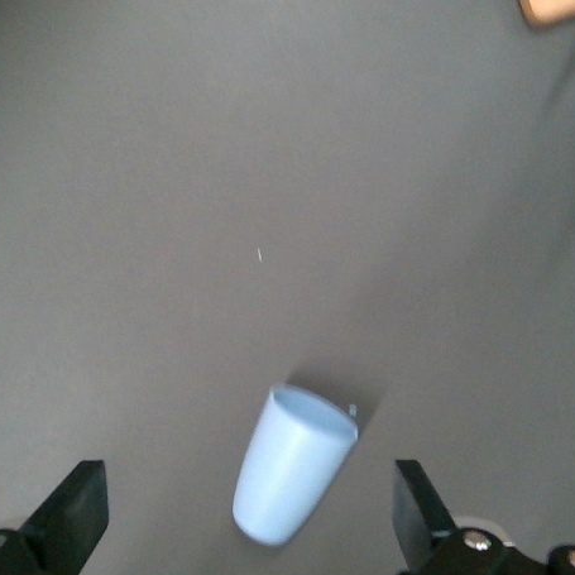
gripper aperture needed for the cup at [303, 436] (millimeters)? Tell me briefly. The estimated width of the cup at [303, 436] is 73 millimeters.
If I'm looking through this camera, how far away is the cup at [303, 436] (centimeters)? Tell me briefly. The cup at [303, 436] appears at a camera distance of 37.7 centimeters.
